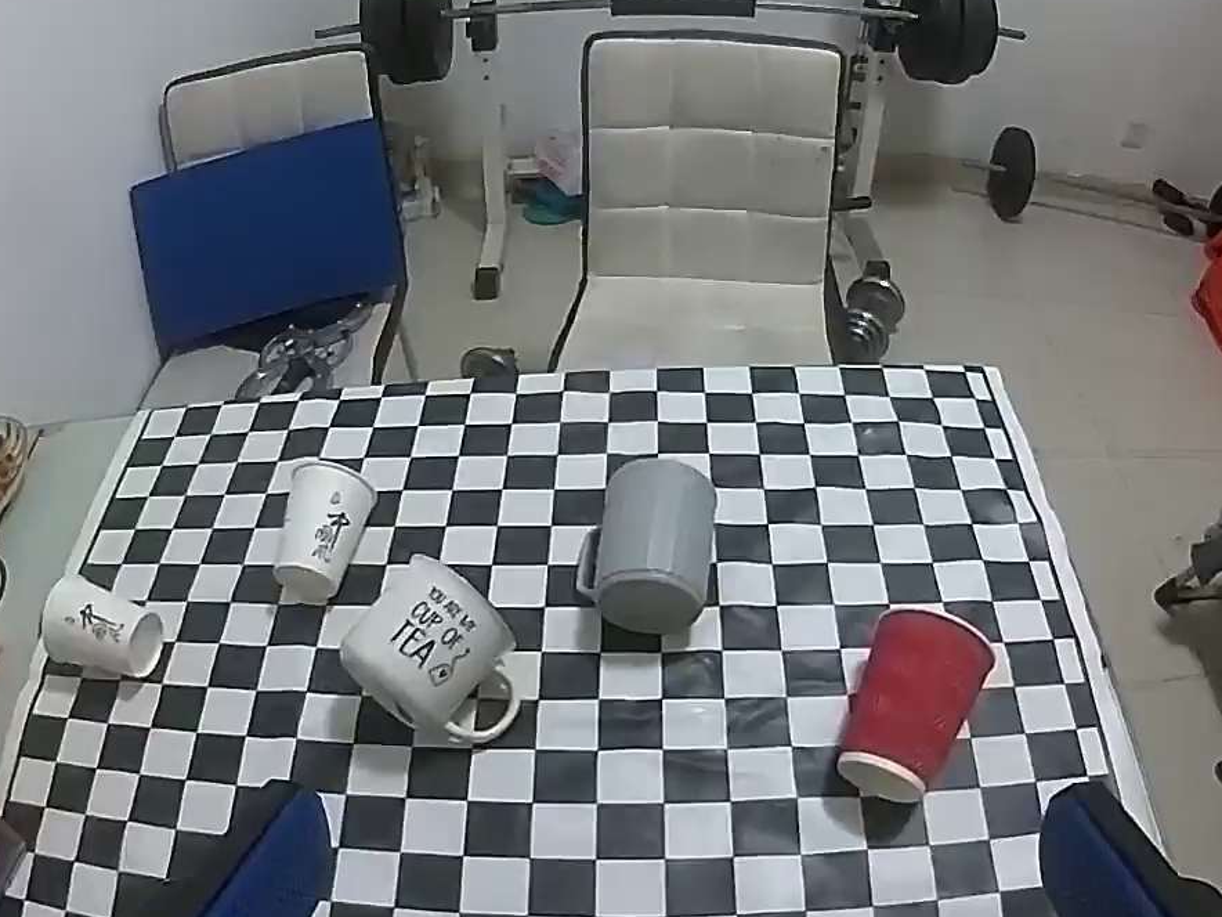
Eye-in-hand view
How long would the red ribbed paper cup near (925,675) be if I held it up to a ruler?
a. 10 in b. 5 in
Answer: b.
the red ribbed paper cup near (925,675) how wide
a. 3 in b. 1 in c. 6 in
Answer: a.
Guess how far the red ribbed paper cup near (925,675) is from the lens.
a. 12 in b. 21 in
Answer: b.
